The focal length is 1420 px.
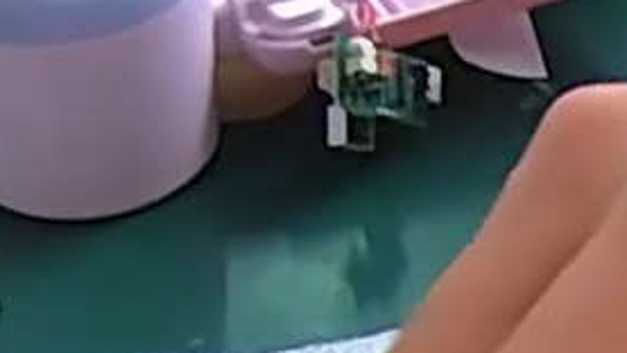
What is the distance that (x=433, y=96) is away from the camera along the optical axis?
0.307 m

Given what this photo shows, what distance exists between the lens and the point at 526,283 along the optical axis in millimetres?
146

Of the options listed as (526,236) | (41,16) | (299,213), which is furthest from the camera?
(299,213)

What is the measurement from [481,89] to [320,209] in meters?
0.052

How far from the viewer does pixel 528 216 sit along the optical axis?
5.93 inches

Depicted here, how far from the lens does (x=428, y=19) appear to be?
0.304 metres

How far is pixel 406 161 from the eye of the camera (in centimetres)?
30.3

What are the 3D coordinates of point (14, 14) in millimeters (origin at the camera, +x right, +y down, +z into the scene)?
(-55, -30, 267)

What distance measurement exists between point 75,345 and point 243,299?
1.28 inches

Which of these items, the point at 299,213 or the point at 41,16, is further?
the point at 299,213

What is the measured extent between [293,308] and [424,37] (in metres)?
0.070

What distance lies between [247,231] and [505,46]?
7.6 centimetres

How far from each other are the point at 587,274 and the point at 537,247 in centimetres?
1.4

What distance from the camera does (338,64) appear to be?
27.7 centimetres

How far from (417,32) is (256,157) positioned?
0.044m

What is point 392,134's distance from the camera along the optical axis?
0.999 ft

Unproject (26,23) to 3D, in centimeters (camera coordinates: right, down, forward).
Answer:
(-5.3, -2.8, 26.7)

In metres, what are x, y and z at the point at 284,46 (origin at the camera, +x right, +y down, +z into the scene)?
(-0.006, -0.027, 0.296)

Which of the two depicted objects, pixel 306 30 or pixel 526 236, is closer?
pixel 526 236

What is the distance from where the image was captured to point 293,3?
29.7cm

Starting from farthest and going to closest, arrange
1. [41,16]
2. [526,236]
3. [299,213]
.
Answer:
[299,213], [41,16], [526,236]

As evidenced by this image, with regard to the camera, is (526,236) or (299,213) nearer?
(526,236)

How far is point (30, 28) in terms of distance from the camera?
0.267 m
